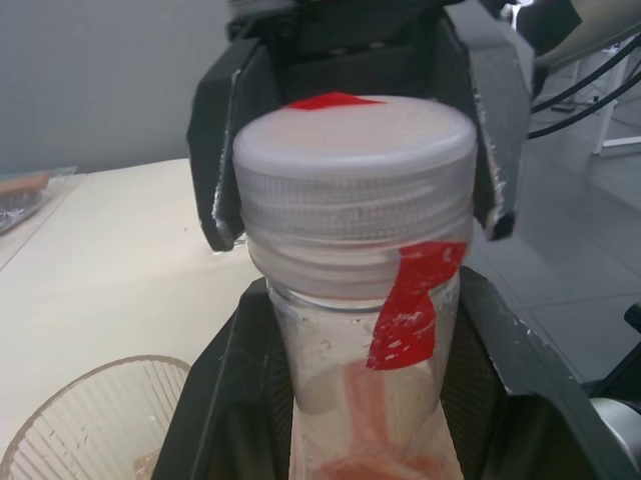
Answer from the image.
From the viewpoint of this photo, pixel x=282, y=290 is 2.4in away.
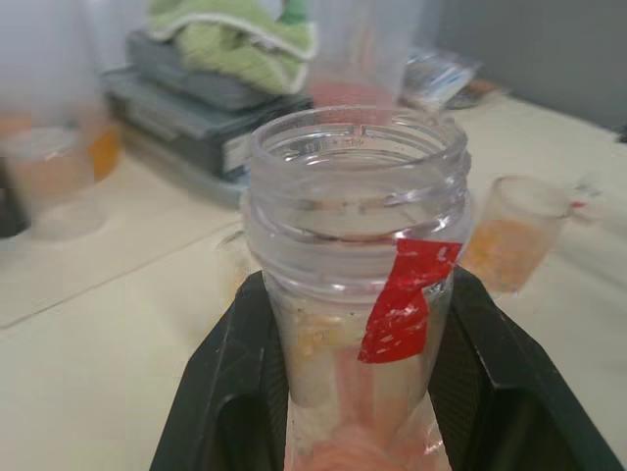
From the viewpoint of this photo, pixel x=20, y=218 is 13.9in away.
